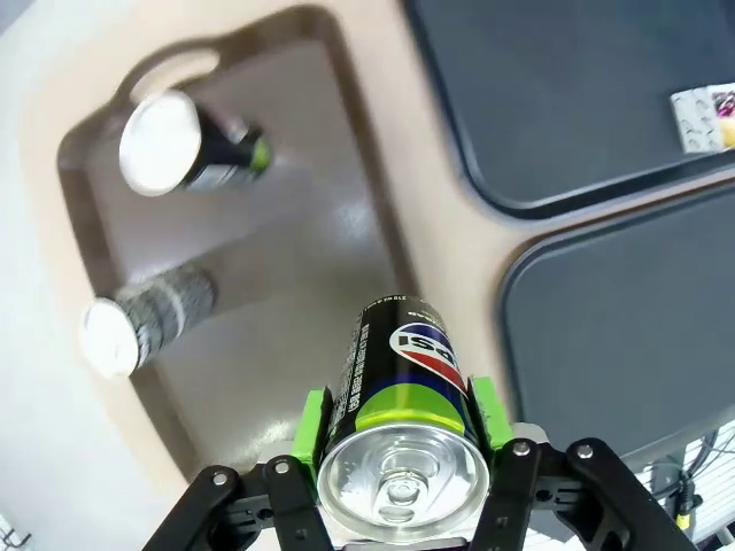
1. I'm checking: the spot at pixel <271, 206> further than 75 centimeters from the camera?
no
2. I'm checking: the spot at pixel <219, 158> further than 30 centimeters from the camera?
no
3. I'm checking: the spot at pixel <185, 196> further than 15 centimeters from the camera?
yes
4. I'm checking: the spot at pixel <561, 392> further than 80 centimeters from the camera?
no
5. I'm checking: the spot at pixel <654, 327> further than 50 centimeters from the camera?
no
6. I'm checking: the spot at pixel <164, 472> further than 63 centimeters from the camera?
no
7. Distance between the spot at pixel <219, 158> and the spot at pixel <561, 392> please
33.1 centimeters
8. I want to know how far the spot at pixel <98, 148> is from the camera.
30.6 centimeters
